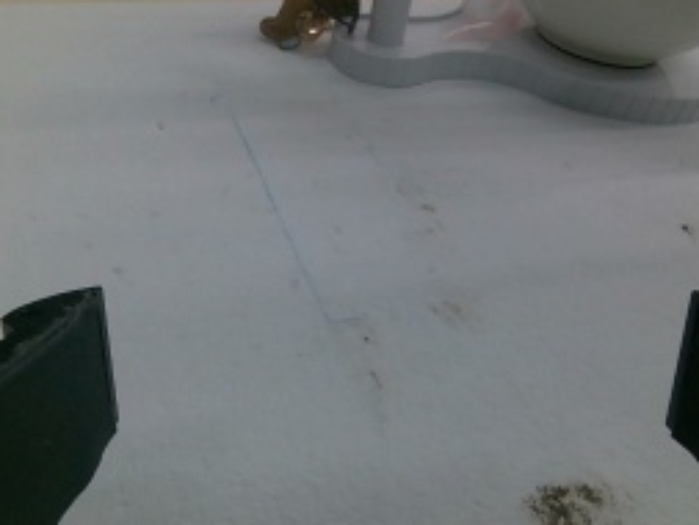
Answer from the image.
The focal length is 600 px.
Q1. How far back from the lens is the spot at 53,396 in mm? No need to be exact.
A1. It's roughly 72 millimeters from the lens.

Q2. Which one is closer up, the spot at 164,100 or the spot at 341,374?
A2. I'd say the spot at 341,374.

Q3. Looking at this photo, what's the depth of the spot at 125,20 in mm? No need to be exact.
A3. It's 331 millimeters away.

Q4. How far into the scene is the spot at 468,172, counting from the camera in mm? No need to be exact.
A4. I'd say 268 millimeters.

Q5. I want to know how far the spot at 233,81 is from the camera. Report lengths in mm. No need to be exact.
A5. 299 millimeters from the camera.

